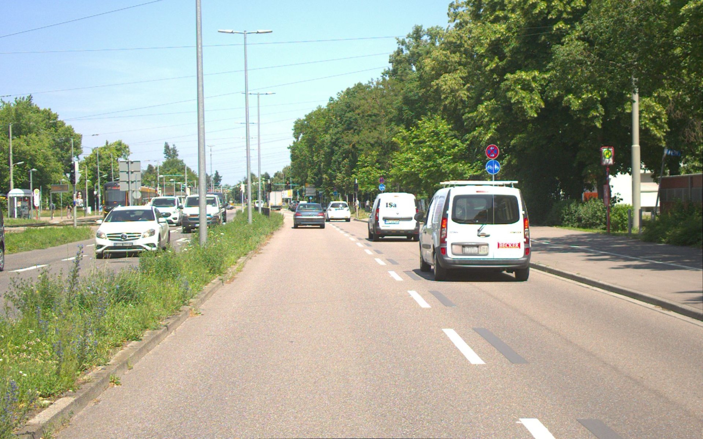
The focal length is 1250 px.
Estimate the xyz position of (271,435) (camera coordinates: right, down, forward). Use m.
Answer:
(-0.51, 1.42, 8.14)

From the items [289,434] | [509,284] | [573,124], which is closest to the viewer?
[289,434]

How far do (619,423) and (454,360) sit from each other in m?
3.41

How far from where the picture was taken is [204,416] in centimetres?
885

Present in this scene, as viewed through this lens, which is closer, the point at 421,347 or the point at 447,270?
the point at 421,347

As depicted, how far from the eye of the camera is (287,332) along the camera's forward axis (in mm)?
14389

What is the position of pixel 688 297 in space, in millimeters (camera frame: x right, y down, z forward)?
(4752, 1149, 17562)

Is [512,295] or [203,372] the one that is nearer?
[203,372]

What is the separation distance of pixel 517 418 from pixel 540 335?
5339 mm

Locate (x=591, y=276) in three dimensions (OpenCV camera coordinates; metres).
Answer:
(4.41, 1.11, 22.82)

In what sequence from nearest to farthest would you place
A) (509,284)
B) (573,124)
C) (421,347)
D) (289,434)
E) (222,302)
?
1. (289,434)
2. (421,347)
3. (222,302)
4. (509,284)
5. (573,124)

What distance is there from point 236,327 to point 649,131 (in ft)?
134

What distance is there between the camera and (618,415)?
8946 mm

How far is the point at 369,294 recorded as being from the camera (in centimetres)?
1970

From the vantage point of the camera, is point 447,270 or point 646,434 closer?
point 646,434

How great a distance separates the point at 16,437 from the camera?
721 cm

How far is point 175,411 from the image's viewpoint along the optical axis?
9.03 meters

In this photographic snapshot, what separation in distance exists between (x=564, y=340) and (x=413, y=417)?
5102 millimetres

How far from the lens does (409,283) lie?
2213 centimetres

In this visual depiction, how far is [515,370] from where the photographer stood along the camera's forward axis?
36.6 feet

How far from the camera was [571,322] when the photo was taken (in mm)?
15379

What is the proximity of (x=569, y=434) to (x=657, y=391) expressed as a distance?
204 cm

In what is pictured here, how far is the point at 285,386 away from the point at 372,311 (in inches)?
265
